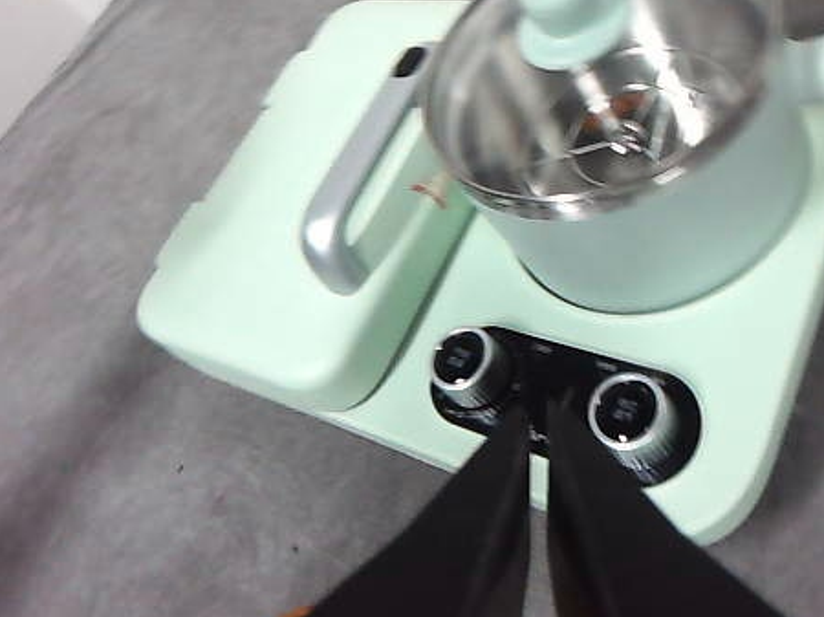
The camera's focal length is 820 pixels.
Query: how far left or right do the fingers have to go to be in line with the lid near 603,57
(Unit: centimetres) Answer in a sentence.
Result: The left-right offset of the lid near 603,57 with respect to the end effector is 2.7 cm to the right.
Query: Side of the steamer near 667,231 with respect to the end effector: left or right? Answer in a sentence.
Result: Measured against the claw, the steamer near 667,231 lies right.
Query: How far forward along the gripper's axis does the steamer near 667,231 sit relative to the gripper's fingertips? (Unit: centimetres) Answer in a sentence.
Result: Only counting the approach direction, the steamer near 667,231 is forward of the fingertip plane by 19.7 cm.
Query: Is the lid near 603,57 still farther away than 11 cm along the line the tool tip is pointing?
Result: yes
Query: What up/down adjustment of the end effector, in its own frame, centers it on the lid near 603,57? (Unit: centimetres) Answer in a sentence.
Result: For the arm to point straight at the lid near 603,57, its up/down shift in the gripper's own frame is 2.0 cm up.
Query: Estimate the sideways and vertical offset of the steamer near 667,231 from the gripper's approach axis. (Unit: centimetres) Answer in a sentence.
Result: In the gripper frame, pointing the fingers straight at the steamer near 667,231 calls for a shift of 5.1 cm to the right and 4.2 cm down.
